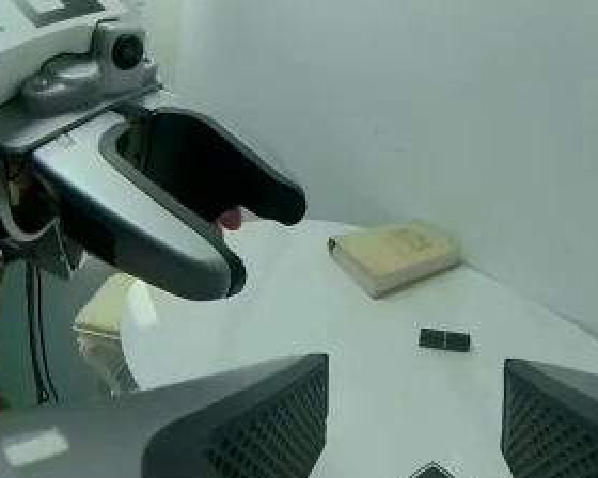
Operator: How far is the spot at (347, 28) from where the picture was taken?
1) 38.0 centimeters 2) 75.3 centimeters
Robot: 2
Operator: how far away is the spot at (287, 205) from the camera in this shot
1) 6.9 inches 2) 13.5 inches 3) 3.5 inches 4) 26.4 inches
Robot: 1
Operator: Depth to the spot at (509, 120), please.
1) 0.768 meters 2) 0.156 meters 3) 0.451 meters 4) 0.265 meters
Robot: 3
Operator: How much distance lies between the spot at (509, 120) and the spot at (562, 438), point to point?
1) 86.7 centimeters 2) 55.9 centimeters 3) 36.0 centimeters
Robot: 2
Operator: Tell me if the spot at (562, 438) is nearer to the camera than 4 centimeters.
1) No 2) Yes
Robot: 1
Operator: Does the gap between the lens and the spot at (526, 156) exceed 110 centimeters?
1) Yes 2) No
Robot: 2
